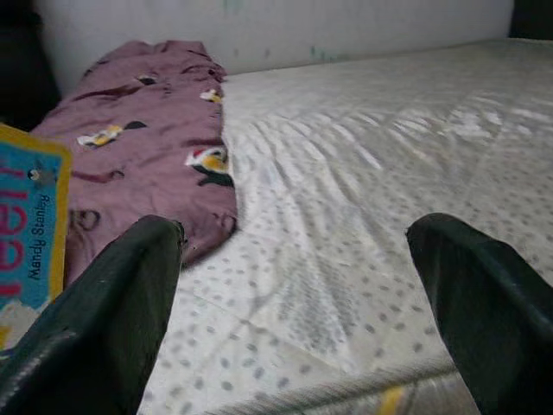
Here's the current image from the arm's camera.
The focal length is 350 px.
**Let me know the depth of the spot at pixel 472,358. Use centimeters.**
7.6 cm.

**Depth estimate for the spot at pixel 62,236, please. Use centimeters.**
29.0 cm.

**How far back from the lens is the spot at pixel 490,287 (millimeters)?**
68 mm.

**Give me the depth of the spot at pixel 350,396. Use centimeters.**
22.0 cm.

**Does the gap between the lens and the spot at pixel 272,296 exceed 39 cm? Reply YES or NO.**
NO.

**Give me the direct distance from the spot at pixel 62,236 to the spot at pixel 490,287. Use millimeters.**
312 mm.

